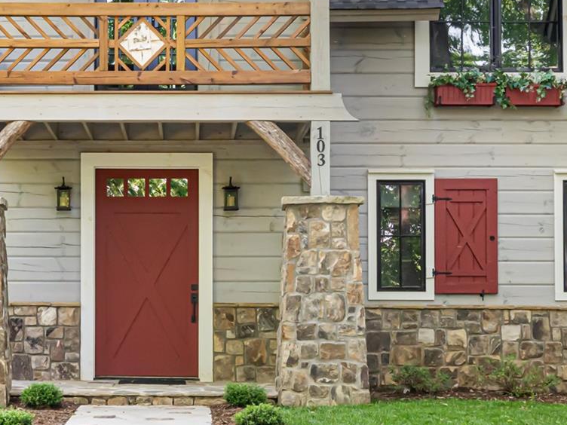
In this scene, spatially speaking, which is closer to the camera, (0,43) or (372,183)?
(0,43)

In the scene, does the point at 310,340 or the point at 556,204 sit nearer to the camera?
the point at 310,340

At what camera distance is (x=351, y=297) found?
384 inches

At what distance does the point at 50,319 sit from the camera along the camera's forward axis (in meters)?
11.1

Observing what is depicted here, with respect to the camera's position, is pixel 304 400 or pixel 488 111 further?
pixel 488 111

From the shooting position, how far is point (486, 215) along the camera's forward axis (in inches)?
450

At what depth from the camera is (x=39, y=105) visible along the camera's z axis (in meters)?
9.61

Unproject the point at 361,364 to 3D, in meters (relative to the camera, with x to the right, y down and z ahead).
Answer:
(0.75, 1.46, 9.80)

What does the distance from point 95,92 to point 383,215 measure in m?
3.57

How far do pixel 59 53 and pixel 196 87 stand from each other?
149cm

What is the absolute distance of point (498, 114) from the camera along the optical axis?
454 inches

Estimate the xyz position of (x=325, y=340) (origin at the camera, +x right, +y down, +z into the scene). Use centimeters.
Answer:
(40, 123, 973)

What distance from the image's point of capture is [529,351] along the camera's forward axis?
11.4 metres

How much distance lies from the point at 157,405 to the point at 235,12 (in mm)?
3895

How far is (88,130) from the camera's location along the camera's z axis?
35.1 feet

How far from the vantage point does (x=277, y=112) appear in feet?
31.7

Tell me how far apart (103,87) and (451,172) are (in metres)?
4.00

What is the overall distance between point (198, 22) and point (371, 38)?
226cm

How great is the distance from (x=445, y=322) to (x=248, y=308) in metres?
2.21

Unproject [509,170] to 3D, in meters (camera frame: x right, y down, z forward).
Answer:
(2.54, -0.47, 11.50)

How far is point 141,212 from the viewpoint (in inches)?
446
